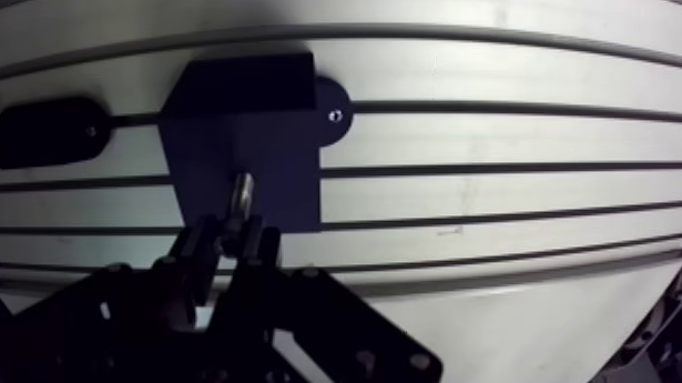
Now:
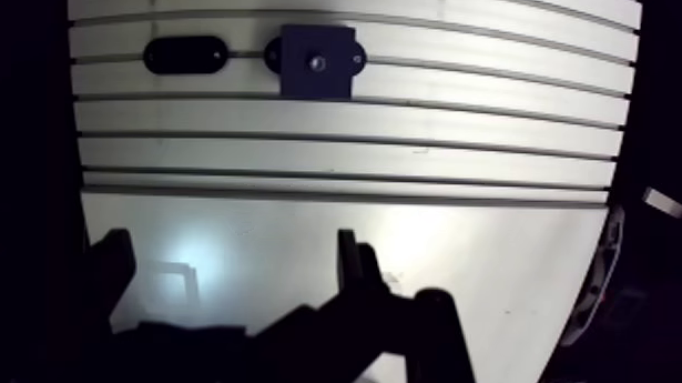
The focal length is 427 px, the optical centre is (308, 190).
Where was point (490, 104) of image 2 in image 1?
[566, 159]
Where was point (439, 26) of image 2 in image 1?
[496, 33]
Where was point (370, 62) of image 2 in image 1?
[363, 111]
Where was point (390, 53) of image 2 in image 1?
[399, 95]
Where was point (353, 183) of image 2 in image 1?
[344, 275]
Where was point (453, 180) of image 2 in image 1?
[493, 256]
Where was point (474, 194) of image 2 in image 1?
[521, 269]
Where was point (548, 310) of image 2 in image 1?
[589, 357]
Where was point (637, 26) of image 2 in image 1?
out of view
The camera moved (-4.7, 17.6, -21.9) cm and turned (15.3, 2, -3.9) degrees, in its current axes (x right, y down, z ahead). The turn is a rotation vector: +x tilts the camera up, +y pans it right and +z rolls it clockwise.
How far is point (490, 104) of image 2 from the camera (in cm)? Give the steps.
In image 1: (566, 159)
Lens distortion: too large to triangulate
Depth by eye ≈ 50.4 cm
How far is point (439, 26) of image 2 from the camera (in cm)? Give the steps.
In image 1: (496, 33)
Lens distortion: too large to triangulate
Depth by eye ≈ 47.3 cm
